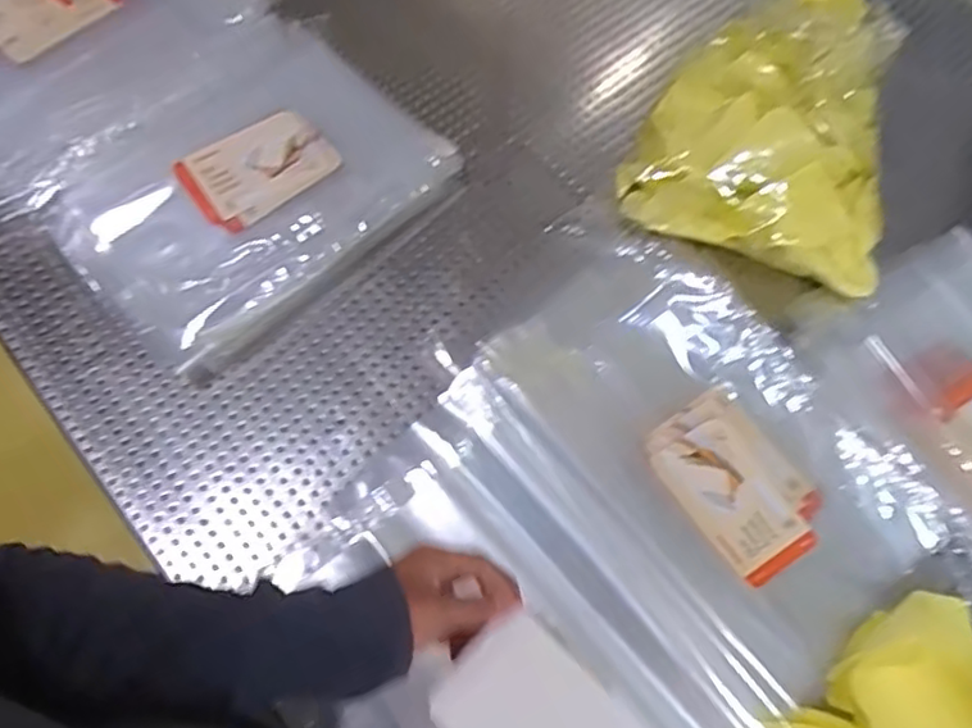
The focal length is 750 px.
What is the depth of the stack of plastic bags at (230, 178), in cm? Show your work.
Endpoints: (103, 301), (377, 89)
Real size: about 33.1 cm
Size in pixels = sqrt((377 - 103)^2 + (301 - 89)^2) = 346 px
Distance from the camera = focal length * real size / size in pixels = 750 * 33.1 / 346 = 71.7 cm
